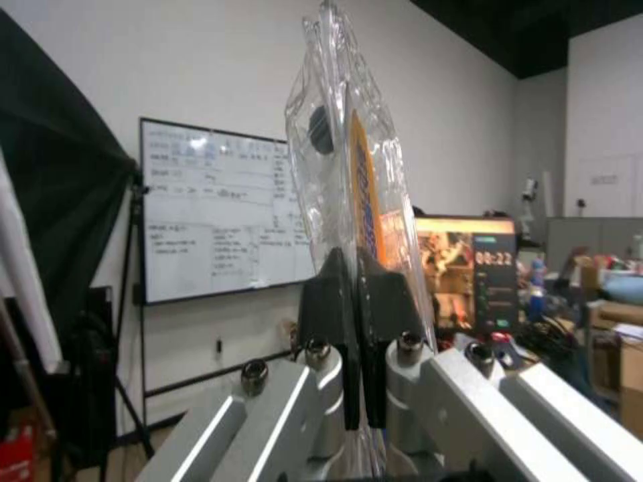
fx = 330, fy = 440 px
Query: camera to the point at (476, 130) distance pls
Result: 4.57 meters
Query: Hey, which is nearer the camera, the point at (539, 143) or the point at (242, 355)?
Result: the point at (242, 355)
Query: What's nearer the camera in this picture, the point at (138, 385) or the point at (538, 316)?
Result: the point at (538, 316)
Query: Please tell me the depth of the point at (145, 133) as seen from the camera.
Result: 1.95 meters
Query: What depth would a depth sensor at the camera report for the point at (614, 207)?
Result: 4.27 meters
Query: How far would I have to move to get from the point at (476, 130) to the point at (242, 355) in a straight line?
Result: 3.90 meters
